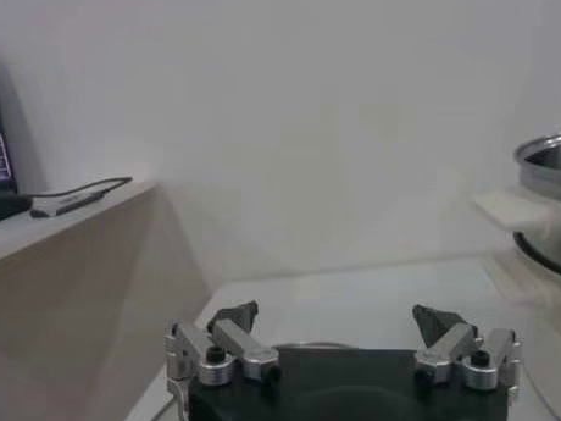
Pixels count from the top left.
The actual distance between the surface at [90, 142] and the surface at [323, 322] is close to 50 cm.
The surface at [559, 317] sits 27 cm from the camera.
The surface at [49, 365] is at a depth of 88 cm.
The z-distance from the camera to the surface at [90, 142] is 72 cm.
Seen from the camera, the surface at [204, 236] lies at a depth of 72 cm.
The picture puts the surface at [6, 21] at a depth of 69 cm.
